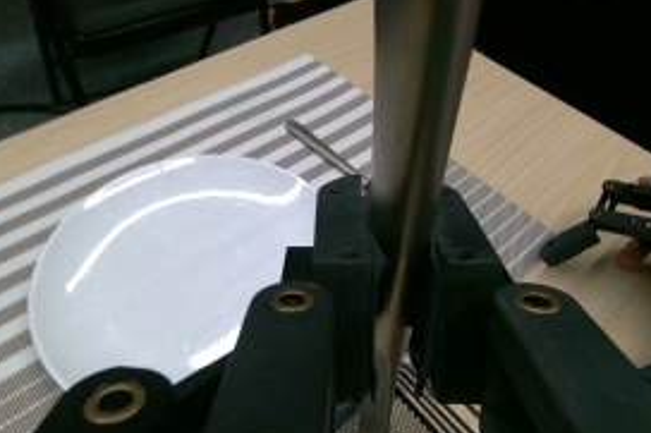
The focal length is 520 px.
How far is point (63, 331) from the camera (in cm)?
29.8
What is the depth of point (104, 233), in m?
0.35
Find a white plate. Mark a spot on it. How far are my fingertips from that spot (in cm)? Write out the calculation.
Where the fingertips would meet: at (386, 230), depth ≈ 11.4 cm
White plate: at (163, 252), depth ≈ 34.7 cm
Ahead = object depth − fingertip depth = 34.7 − 11.4 = 23.3 cm
Right of the fingertips ≈ -12.9 cm
Down from the fingertips ≈ 3.0 cm
Total distance = √(ahead² + right² + down²) = √(23.3² + (-12.9)² + 3.0²) = 26.8 cm
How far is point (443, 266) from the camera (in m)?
0.08
